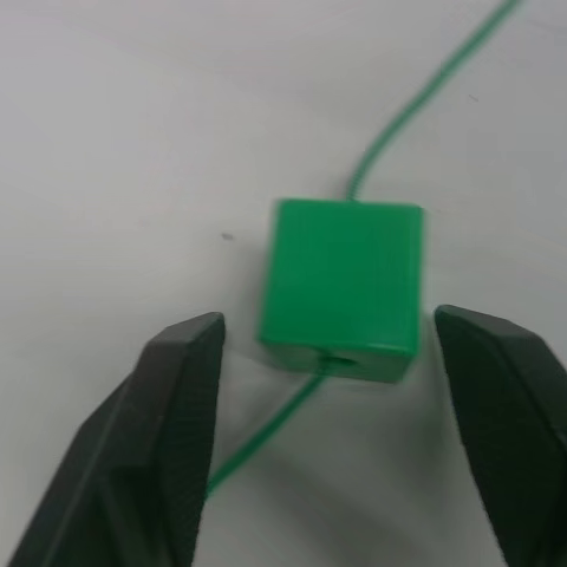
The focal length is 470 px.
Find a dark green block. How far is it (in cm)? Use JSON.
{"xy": [344, 287], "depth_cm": 8.5}
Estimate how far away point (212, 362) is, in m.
0.084
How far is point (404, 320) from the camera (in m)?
0.082
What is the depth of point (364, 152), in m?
0.118
